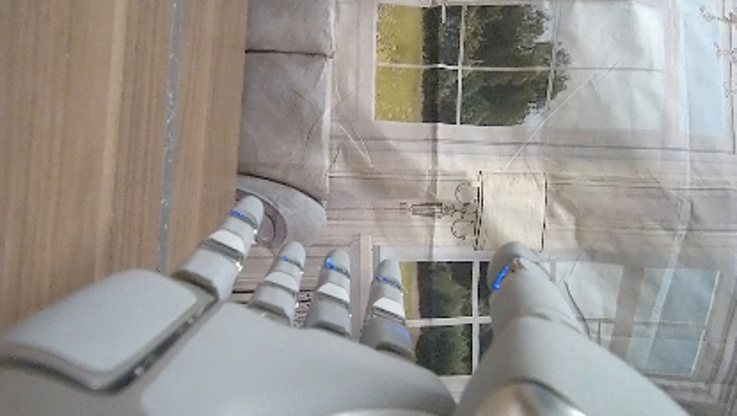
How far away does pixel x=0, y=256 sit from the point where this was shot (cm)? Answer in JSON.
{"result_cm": 12.8}

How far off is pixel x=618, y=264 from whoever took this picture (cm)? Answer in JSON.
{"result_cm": 62.8}

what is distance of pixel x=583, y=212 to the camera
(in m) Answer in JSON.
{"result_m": 0.619}

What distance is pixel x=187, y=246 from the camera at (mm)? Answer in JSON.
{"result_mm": 334}

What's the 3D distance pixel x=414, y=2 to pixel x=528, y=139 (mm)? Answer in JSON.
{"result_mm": 249}

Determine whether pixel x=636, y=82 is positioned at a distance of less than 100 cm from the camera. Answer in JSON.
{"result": true}

